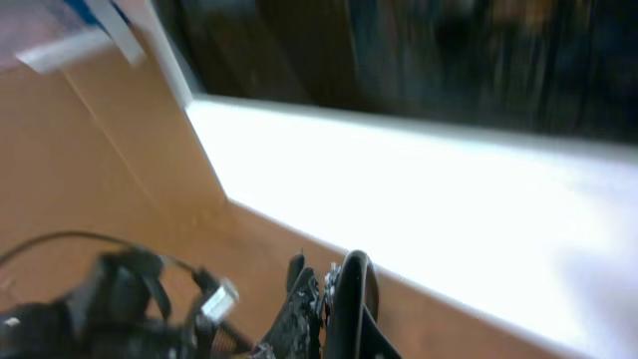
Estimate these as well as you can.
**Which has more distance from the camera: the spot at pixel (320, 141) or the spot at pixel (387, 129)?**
I think the spot at pixel (320, 141).

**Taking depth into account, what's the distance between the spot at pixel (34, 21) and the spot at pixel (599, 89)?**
About 41.2 inches.

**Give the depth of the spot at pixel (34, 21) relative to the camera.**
Approximately 28.0 inches.

